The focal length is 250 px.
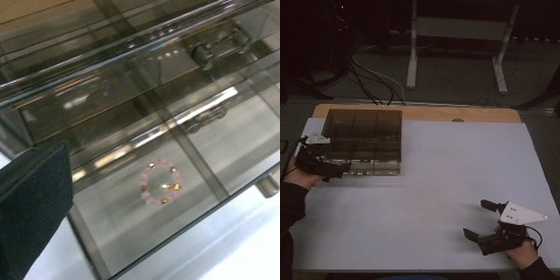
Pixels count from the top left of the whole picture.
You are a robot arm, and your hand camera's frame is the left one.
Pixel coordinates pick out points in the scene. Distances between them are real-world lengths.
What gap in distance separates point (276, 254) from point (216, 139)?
9.3 cm

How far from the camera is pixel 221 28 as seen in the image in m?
0.125

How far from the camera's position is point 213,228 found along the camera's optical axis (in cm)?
17.1

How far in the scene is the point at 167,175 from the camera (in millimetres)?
190

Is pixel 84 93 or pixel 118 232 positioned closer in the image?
pixel 84 93

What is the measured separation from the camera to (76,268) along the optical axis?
6.63 inches

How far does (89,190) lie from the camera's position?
7.48 inches

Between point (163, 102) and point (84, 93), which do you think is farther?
point (163, 102)

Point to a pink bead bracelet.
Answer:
[160,184]

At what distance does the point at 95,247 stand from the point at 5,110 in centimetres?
11.0

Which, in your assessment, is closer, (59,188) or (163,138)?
(59,188)

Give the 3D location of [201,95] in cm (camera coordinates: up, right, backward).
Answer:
(3.1, 4.2, -17.0)

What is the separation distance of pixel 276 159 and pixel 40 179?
178mm

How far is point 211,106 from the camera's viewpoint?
7.37 inches

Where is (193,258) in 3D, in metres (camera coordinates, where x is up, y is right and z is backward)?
(-0.078, 0.035, -0.164)

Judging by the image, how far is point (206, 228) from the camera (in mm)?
171

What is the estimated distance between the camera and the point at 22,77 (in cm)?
10.8

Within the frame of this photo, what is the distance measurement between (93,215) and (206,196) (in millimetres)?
81
